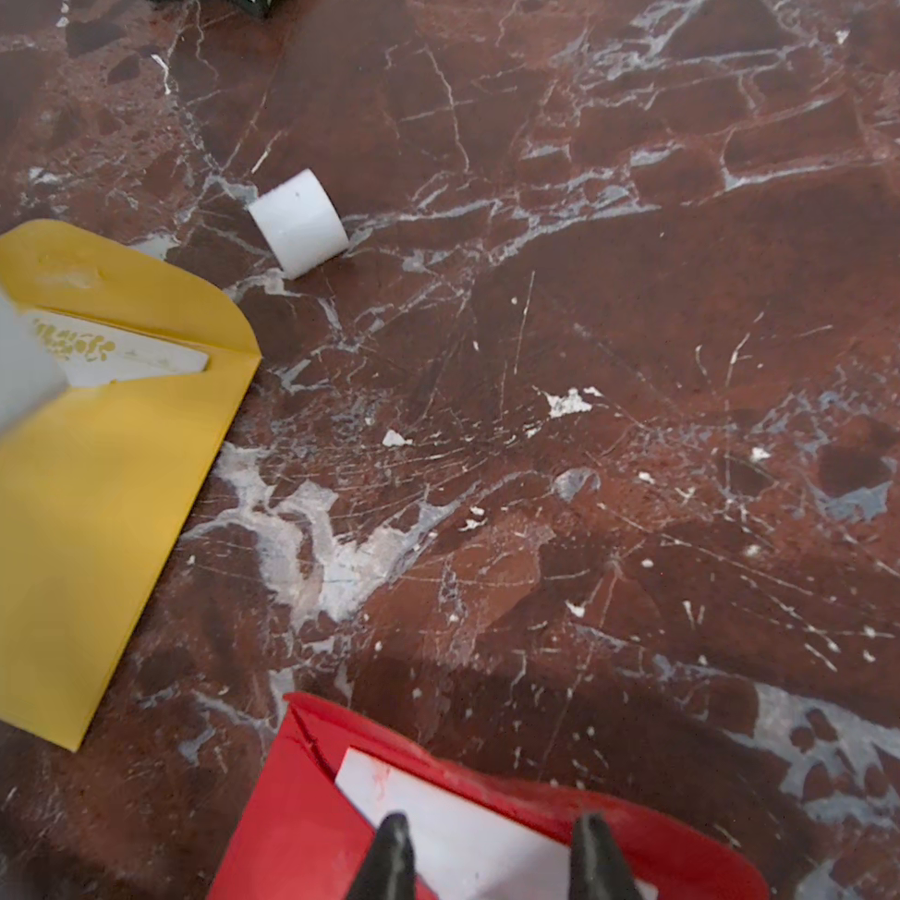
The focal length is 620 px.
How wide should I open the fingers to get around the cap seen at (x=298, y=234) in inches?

0.9 in.

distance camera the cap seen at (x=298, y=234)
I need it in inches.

7.4 in.

